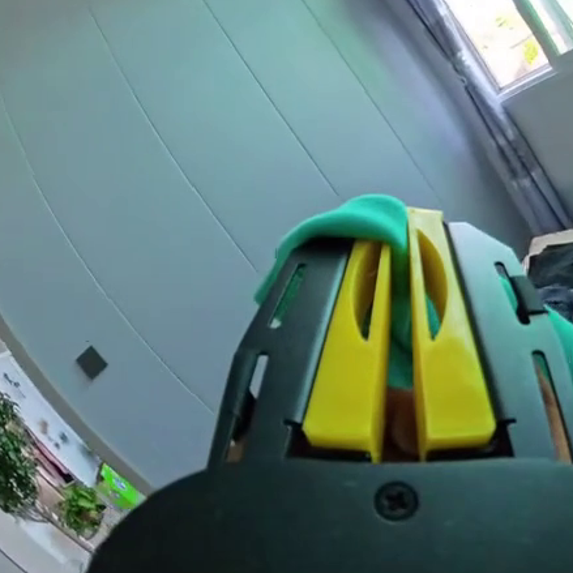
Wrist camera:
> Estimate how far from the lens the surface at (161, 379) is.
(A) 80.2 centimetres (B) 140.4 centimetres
B
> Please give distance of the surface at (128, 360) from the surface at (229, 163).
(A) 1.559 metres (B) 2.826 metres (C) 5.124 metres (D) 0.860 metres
D
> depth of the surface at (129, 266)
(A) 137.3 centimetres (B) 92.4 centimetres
A
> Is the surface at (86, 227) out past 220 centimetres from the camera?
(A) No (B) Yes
A
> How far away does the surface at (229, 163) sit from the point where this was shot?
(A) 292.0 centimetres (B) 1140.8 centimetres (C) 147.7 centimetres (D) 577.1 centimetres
C
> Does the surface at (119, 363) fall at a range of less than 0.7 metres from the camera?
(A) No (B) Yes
A
